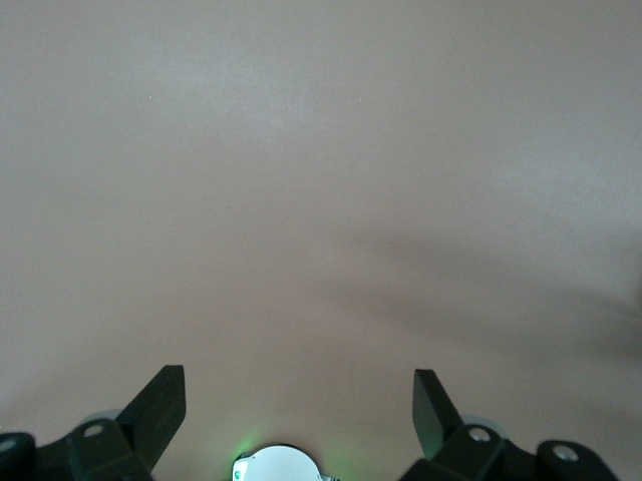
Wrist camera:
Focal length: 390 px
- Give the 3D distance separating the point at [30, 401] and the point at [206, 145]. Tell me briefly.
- Best guess: 23.4 inches.
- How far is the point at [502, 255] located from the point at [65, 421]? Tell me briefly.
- roughly 33.5 inches
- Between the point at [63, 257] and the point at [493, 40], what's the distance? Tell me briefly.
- Roughly 30.7 inches.
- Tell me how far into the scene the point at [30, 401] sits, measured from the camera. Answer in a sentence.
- It's 28.7 inches away.
